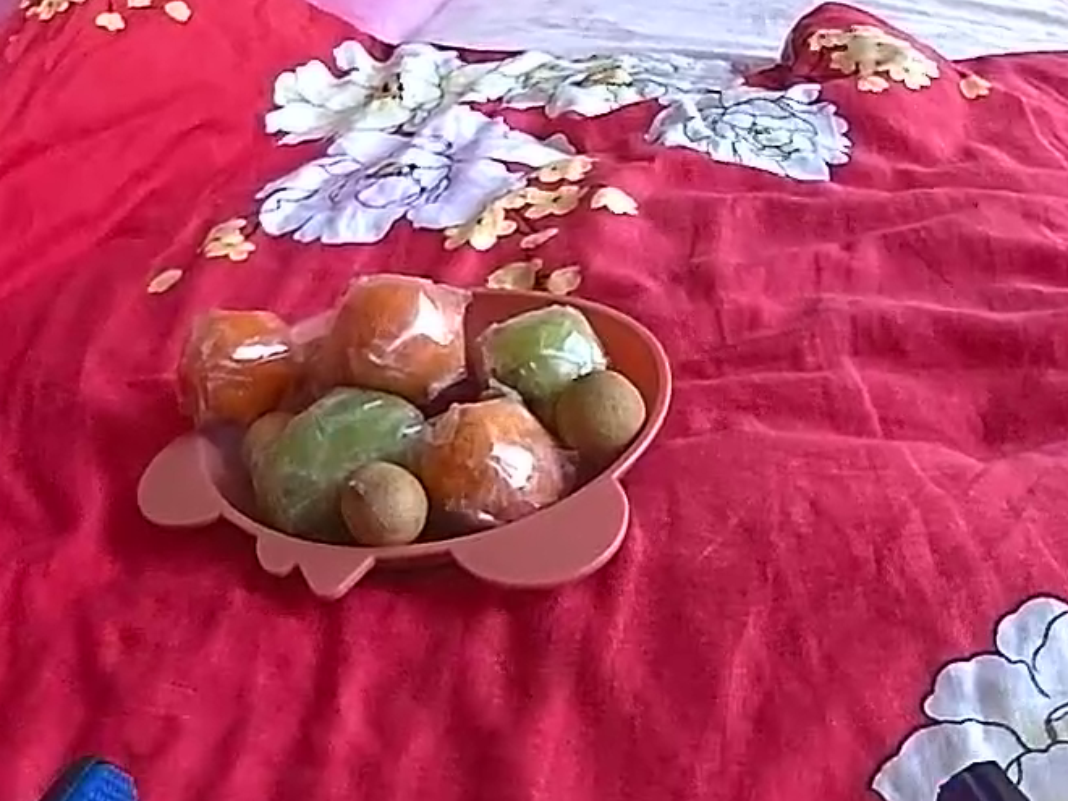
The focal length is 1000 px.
Dragging the bowl located at 199,486 to the right in the image: toward the centre or away from the centre? Return JSON.
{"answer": "toward the centre"}
If this photo were printed on thin paper, held up to a light and viewed from the back, on which side would the bowl located at 199,486 be: left or right? Return JSON.
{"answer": "right"}
